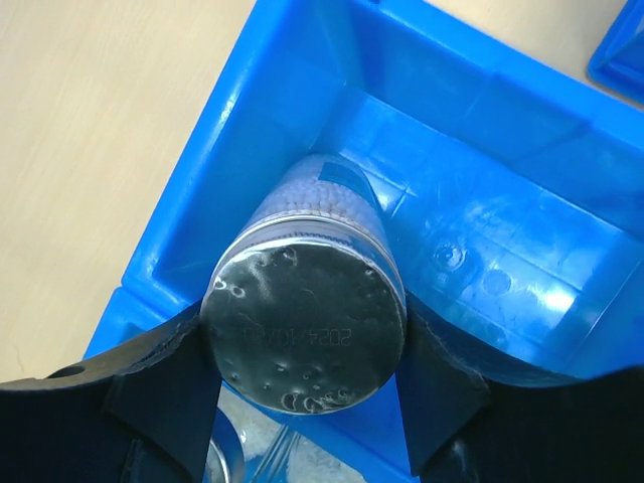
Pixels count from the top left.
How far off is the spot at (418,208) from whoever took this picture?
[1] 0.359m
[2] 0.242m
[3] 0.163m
2
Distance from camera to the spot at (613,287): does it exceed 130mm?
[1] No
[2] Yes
2
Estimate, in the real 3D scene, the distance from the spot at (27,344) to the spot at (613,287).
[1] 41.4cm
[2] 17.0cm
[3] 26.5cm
1
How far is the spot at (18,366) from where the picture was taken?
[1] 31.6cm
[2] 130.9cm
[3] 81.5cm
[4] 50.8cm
1
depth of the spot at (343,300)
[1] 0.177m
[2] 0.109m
2
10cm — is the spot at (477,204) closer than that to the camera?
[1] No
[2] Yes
1
